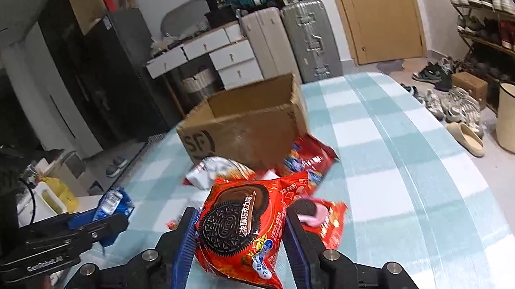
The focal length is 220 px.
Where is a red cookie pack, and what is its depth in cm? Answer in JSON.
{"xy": [240, 226], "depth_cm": 9.4}
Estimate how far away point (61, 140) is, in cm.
283.9
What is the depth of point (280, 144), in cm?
31.7
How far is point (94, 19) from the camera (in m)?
1.875
